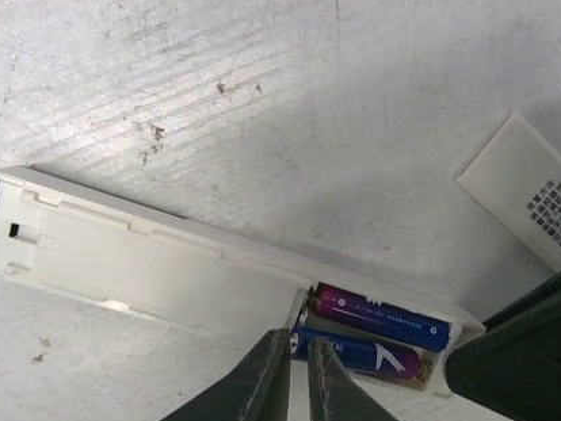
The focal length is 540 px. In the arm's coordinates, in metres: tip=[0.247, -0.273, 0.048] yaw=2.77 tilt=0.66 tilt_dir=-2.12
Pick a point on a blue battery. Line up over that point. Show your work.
Blue battery: pixel (335, 305)
Going straight down, the gripper lands at: (295, 335)
Offset right in the picture ≈ 0.013 m
Offset up in the picture ≈ 0.008 m
Picture right, in the arm's axes = (cos(yaw), sin(yaw)) = (cos(2.77), sin(2.77)) = (-0.932, 0.363)
Picture up, in the arm's axes = (-sin(yaw), cos(yaw)) = (-0.363, -0.932)
Move = offset right × picture right + offset up × picture up = 0.013 × (-0.932, 0.363) + 0.008 × (-0.363, -0.932) = (-0.015, -0.003) m
New position = tip + move = (0.247, -0.273) + (-0.015, -0.003) = (0.232, -0.276) m
Distance to move = √((-0.015)² + (-0.003)²) = 0.015 m
Already lined up (within 0.02 m)? 0.015 < 0.02, so yes
